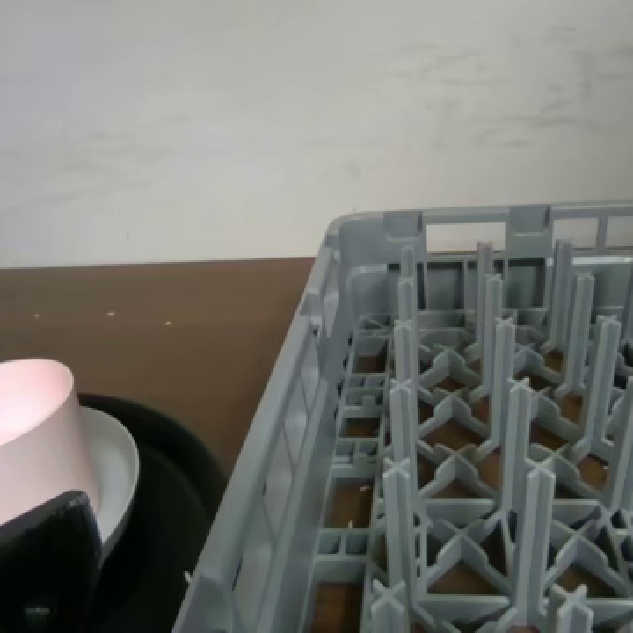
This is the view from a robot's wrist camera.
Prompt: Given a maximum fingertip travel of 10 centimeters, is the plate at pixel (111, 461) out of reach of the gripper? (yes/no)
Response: Yes.

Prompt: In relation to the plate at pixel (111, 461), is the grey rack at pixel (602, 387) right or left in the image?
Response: Right.

